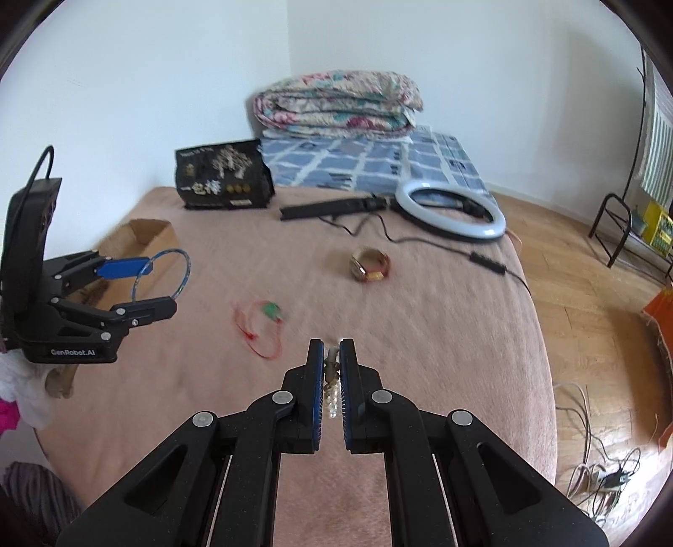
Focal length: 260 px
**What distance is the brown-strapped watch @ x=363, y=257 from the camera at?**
about 38.6 cm

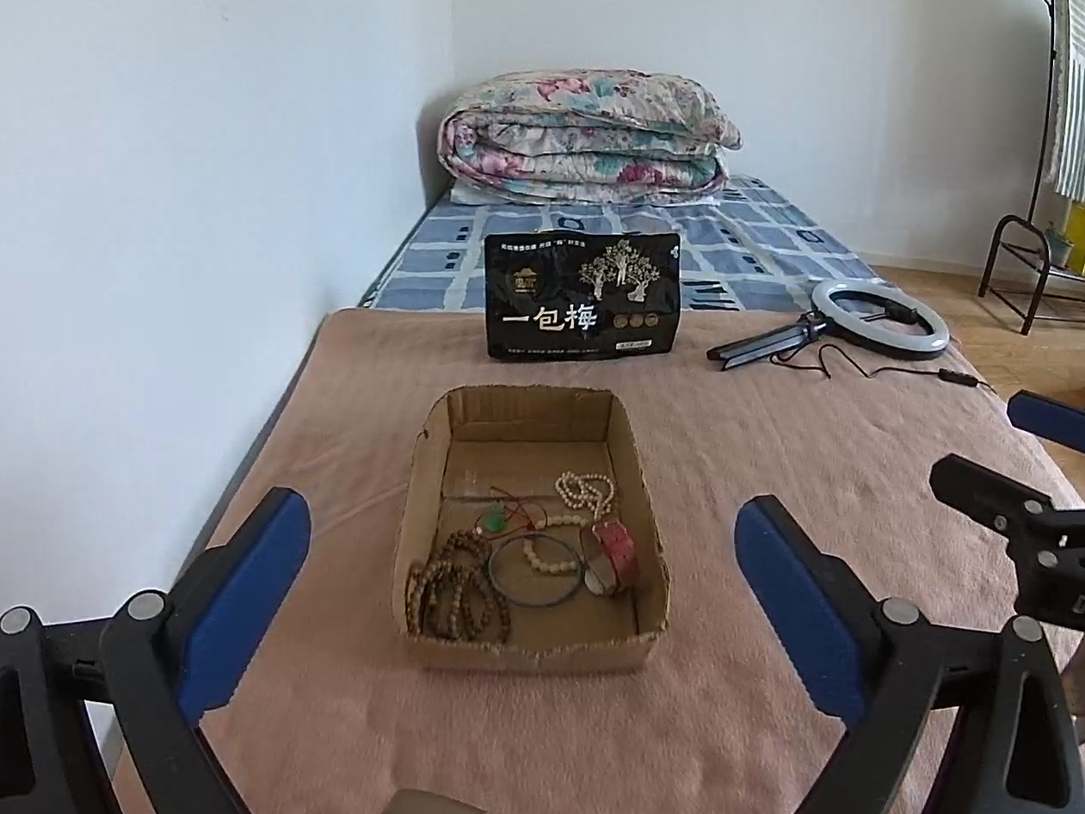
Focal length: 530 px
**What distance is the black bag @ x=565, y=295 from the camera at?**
about 61.1 cm

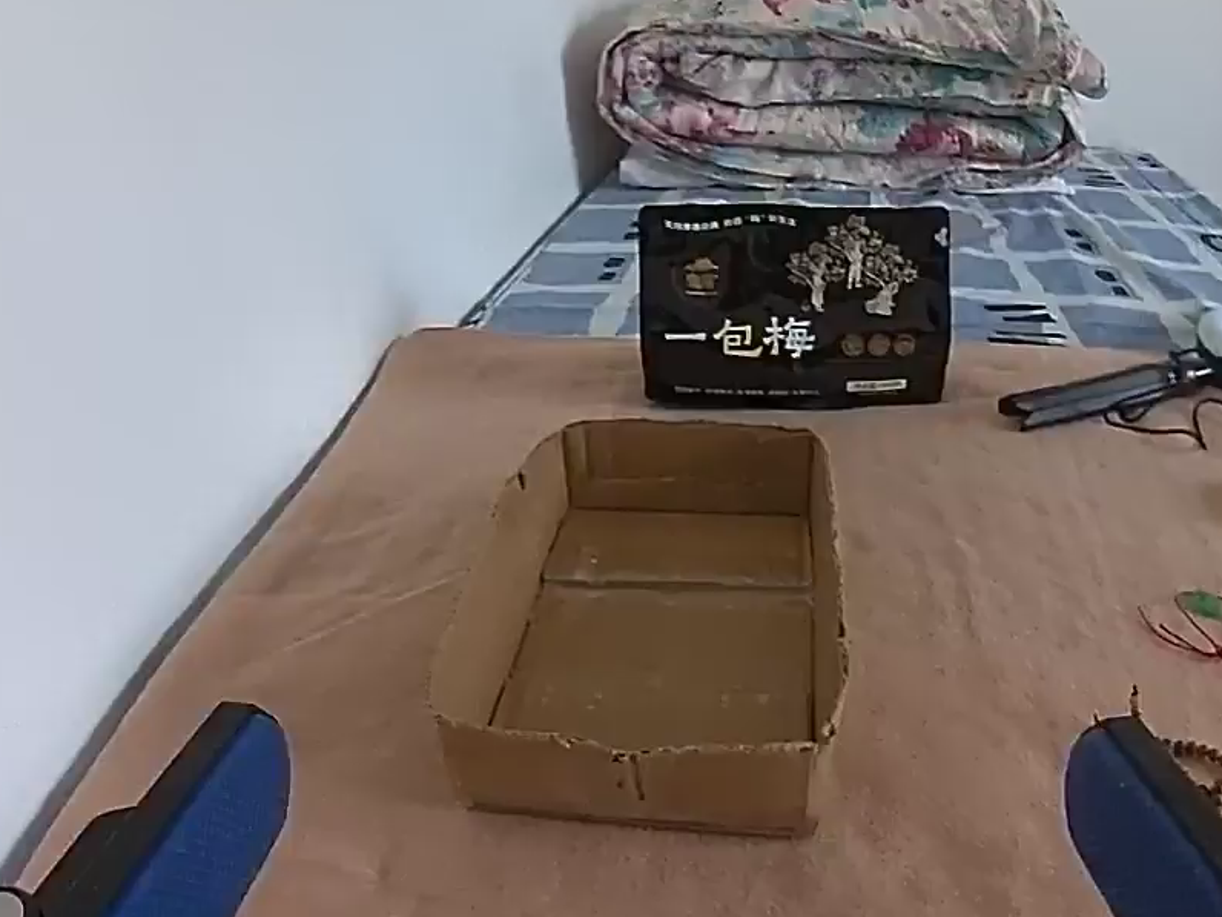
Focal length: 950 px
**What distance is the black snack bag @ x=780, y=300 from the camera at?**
about 68.9 cm

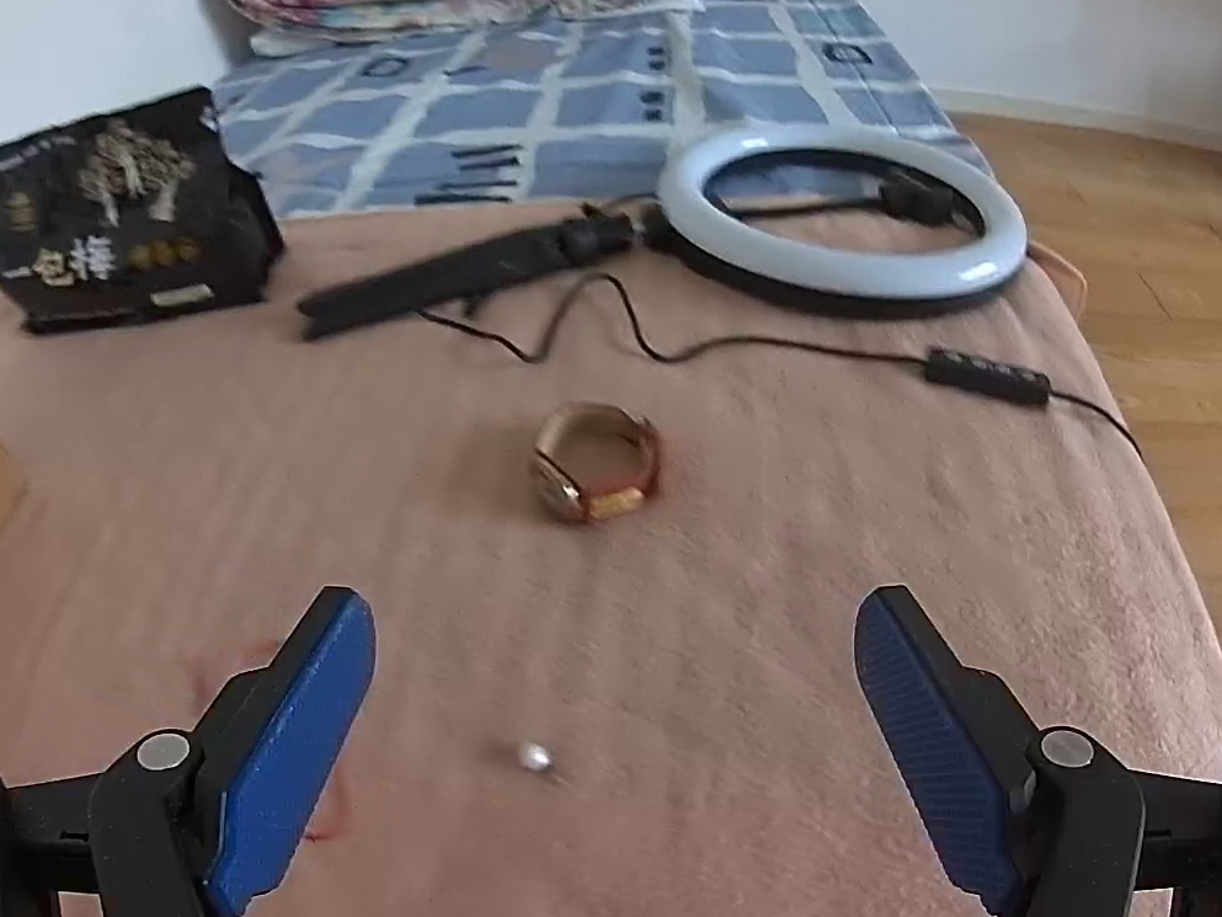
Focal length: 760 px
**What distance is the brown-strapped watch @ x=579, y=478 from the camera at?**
about 32.7 cm

